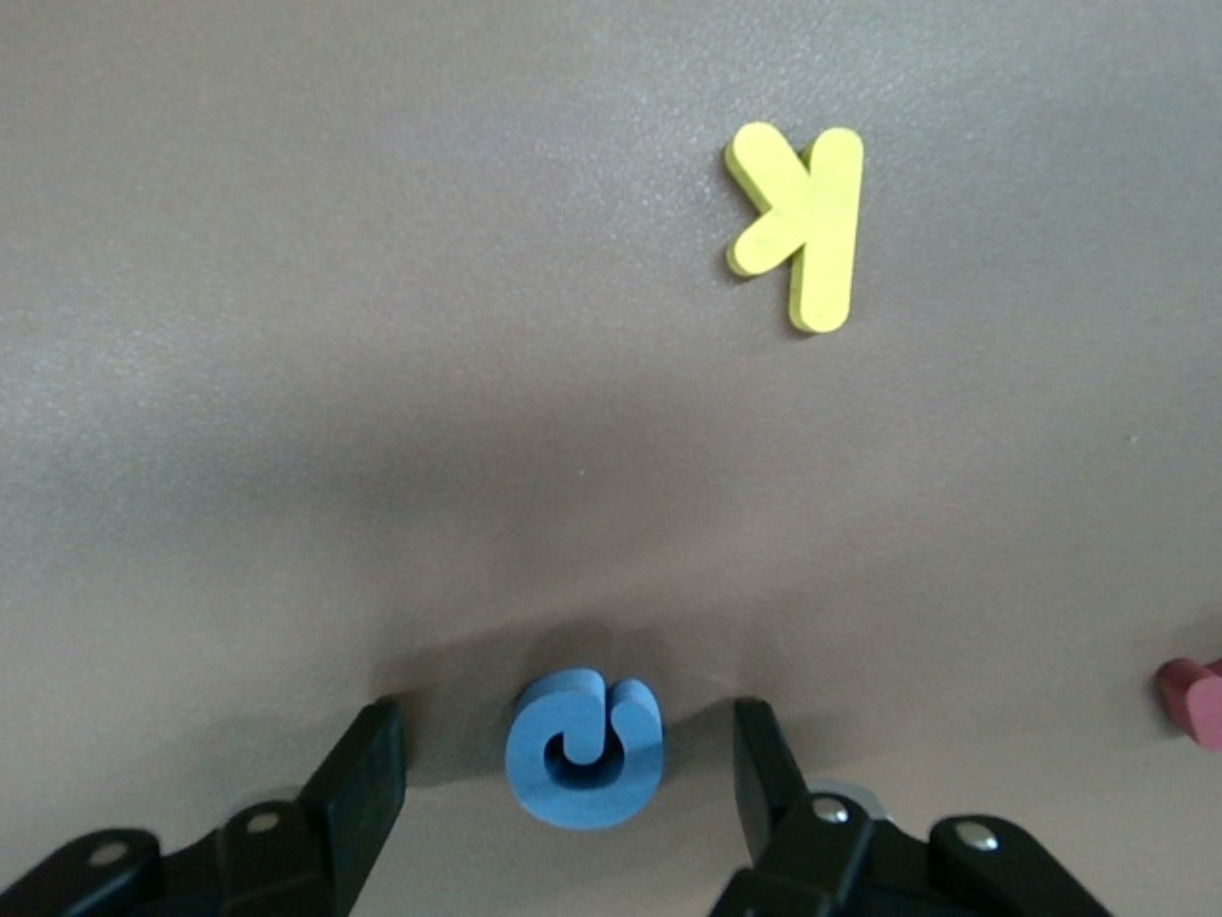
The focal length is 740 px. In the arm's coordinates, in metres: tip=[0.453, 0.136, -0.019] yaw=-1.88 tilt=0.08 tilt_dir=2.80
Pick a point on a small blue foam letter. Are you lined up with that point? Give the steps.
Small blue foam letter: pixel (583, 774)
Spot straight below the gripper: (566, 730)
Error right in the picture ≈ 0.004 m
Error up in the picture ≈ -0.001 m
Picture right, in the arm's axes = (cos(yaw), sin(yaw)) = (cos(-1.88), sin(-1.88)) = (-0.304, -0.953)
Picture up, in the arm's axes = (-sin(yaw), cos(yaw)) = (0.953, -0.304)
Move = error right · picture right + error up · picture up = 0.004 · (-0.304, -0.953) + (-0.001) · (0.953, -0.304) = (-0.002, -0.004) m
Target = tip + move = (0.453, 0.136) + (-0.002, -0.004) = (0.451, 0.132) m
Distance to move = √((-0.002)² + (-0.004)²) = 0.004 m
Lined up (within 0.02 m)? 0.004 < 0.02, so yes
